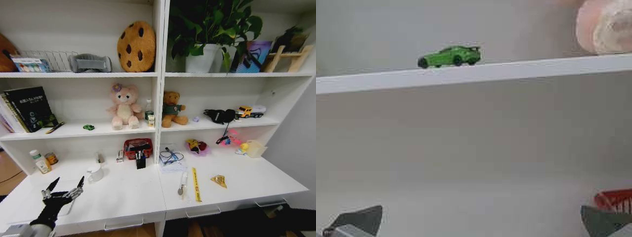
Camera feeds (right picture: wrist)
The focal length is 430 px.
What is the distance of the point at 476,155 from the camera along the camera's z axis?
28.56 inches

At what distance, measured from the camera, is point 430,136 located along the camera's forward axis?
72.0 cm

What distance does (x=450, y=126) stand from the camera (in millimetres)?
718

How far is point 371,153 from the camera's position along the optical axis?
0.722 meters

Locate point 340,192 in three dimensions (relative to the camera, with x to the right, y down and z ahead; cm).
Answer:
(-23.1, 12.7, 73.0)

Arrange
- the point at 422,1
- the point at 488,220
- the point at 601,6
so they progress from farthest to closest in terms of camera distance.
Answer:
the point at 488,220, the point at 422,1, the point at 601,6

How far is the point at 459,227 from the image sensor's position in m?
0.742

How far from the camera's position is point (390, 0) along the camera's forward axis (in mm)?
688

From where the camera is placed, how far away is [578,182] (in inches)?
28.93

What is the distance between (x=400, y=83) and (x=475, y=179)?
0.308 metres

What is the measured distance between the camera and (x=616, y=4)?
47.8 centimetres

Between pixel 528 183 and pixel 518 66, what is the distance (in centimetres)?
31.6

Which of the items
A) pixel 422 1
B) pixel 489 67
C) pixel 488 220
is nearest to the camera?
pixel 489 67

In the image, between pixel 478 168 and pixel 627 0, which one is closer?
pixel 627 0

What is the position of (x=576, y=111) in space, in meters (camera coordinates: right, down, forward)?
(0.170, -0.011, 0.719)

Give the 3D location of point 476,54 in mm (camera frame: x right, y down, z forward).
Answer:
(3, -77, 520)

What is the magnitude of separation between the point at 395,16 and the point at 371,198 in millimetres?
311

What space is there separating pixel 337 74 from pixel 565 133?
39.2cm

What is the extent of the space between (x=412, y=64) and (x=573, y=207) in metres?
0.365

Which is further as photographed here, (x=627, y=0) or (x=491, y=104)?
(x=491, y=104)

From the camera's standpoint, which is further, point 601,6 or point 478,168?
point 478,168

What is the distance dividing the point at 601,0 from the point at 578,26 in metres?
0.041

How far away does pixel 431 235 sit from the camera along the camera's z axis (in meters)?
0.743
